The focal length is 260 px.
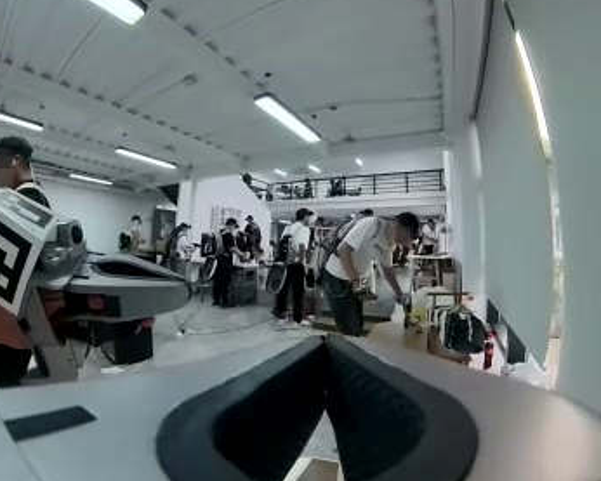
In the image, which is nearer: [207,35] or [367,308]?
[207,35]

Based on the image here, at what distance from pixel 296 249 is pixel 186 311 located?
2.243 metres

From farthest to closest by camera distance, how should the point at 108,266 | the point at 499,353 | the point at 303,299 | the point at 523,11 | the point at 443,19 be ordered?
the point at 303,299, the point at 499,353, the point at 443,19, the point at 523,11, the point at 108,266

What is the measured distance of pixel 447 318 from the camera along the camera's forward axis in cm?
160.5

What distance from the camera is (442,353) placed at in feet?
5.447

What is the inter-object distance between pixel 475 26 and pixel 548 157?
3.845ft

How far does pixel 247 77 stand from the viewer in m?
2.422

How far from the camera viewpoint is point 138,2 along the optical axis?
103.6 centimetres

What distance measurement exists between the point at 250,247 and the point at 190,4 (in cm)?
364.5

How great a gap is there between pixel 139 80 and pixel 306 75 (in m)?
1.912

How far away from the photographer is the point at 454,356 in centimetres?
159.8

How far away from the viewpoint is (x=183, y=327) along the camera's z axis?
11.655ft

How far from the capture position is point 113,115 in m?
3.093

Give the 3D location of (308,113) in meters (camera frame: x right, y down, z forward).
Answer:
(0.084, -1.699, 3.246)

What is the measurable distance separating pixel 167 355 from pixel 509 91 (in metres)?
3.711

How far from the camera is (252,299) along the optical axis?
5179mm

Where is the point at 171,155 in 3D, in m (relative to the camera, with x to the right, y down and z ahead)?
(-2.588, -1.616, 4.759)

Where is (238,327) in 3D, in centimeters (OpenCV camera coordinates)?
(-90.2, 127.2, 377.1)

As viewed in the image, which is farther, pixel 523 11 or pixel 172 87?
pixel 172 87

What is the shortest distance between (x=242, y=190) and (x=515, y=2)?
4615 millimetres

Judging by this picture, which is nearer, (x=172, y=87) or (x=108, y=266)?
(x=108, y=266)

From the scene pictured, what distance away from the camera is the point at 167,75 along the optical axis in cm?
236.0

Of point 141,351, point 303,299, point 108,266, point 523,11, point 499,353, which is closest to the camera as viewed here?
point 108,266
